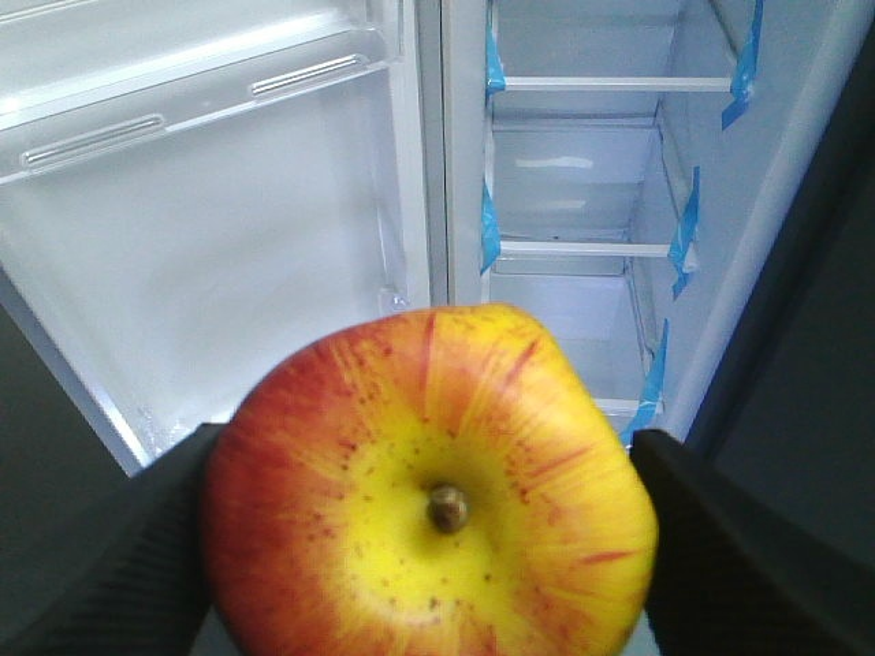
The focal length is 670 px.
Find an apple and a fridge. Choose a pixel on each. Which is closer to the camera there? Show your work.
Apple: pixel (424, 491), depth: about 9.6 cm
Fridge: pixel (238, 181), depth: about 52.8 cm
Comparison: 9.6 < 52.8
Closer: apple
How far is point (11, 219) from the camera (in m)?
0.433
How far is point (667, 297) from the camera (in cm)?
103.5
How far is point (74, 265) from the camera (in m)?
0.496
